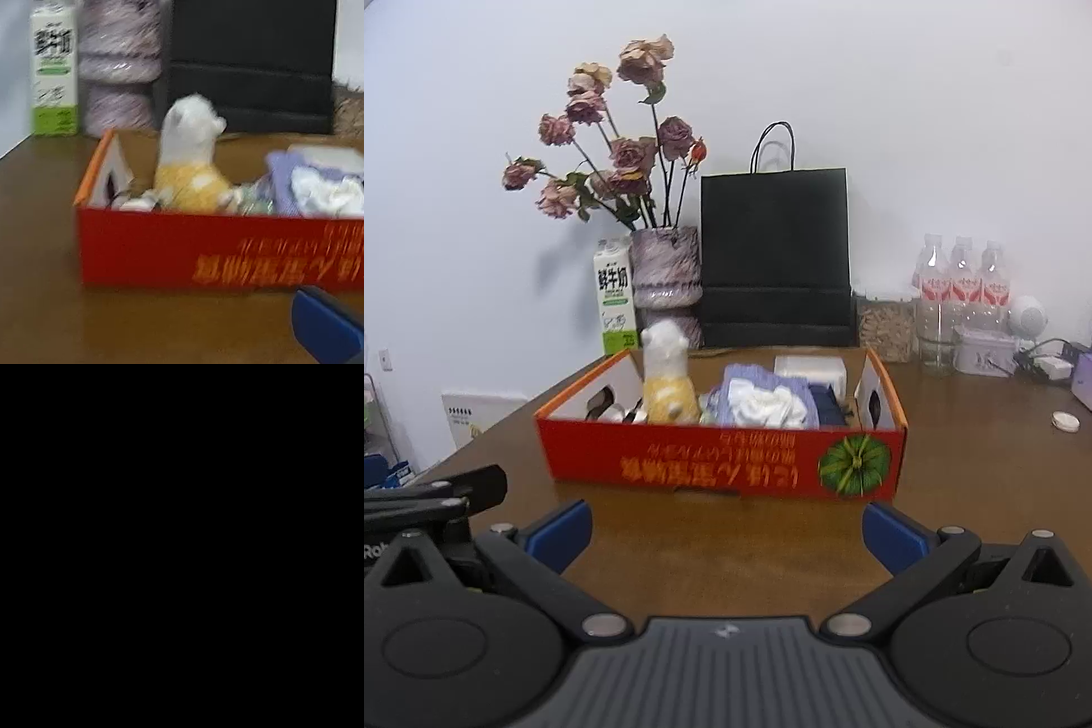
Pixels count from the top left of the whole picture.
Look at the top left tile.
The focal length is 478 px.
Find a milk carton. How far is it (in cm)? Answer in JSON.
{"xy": [55, 66], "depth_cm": 75.1}
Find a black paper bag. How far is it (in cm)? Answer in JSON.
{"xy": [254, 40], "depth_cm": 68.6}
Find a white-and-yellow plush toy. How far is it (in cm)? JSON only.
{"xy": [191, 161], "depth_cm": 45.7}
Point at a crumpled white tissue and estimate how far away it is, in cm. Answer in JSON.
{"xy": [327, 186], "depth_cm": 39.0}
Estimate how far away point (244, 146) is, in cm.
54.9
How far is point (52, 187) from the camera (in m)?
0.567
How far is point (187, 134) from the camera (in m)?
0.448
